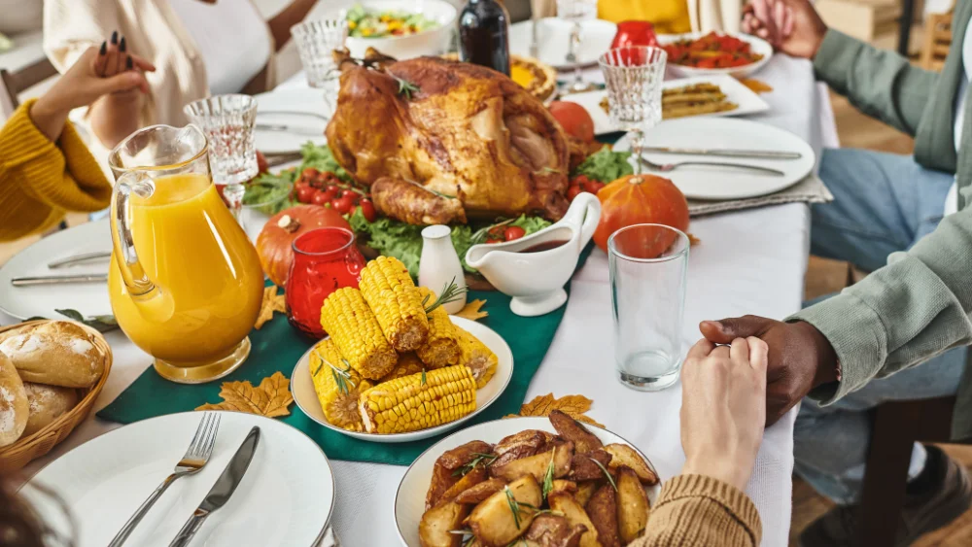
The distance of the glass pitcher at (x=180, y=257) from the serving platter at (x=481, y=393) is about 12 inches.
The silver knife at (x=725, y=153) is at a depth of 58 inches.
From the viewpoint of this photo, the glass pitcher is 41 inches away.
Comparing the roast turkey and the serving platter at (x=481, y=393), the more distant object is the roast turkey.
